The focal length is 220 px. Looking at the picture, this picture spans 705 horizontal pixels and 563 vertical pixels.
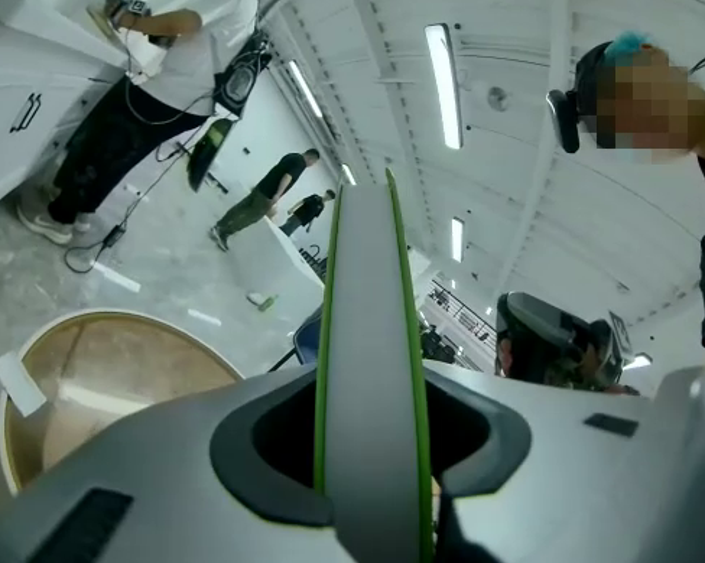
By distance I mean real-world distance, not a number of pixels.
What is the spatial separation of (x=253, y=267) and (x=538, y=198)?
3.212 m

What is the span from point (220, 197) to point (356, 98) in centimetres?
328.7

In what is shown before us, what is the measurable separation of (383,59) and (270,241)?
2.541 m

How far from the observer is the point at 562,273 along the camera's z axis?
2.137m

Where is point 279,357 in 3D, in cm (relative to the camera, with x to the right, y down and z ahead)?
(-60.4, 63.6, 174.9)

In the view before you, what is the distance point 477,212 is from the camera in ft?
9.228

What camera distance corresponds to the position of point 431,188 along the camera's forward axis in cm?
329.6

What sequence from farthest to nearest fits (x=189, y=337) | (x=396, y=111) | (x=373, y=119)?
(x=373, y=119), (x=396, y=111), (x=189, y=337)

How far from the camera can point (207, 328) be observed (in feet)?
4.072

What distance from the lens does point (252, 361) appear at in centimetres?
140.4

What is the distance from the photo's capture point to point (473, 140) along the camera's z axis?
1876 millimetres

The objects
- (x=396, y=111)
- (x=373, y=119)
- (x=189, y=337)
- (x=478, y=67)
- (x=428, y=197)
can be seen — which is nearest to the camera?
(x=189, y=337)

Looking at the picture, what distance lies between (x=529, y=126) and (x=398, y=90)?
5.368 ft

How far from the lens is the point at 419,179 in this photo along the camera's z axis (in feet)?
10.899

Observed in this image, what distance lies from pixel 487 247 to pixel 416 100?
2559mm

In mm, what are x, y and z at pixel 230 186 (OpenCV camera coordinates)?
(-2844, -2104, 4367)

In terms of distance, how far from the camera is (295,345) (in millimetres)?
1222

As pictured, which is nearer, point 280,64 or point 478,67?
point 478,67

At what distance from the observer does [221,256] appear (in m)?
2.207

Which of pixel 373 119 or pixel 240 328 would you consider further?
pixel 373 119

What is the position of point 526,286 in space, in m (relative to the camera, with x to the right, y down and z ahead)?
(2.925, 0.160, 3.060)

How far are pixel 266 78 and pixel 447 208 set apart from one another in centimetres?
444.6
